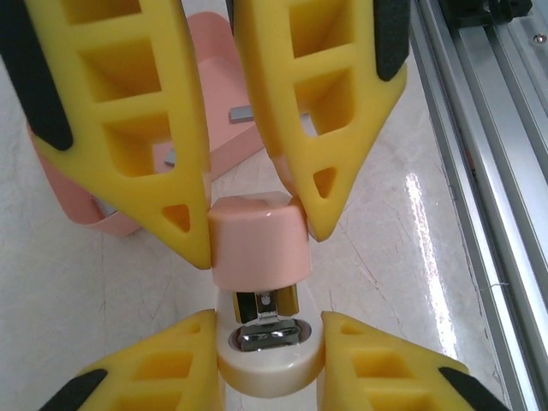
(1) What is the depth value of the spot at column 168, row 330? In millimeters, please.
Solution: It's roughly 78 mm from the lens.
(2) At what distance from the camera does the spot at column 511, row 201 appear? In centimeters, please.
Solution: Around 23.8 cm.
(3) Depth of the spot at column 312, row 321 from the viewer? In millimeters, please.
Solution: Somewhere near 79 mm.
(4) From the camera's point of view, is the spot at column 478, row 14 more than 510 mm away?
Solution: No.
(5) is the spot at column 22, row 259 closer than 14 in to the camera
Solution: Yes.
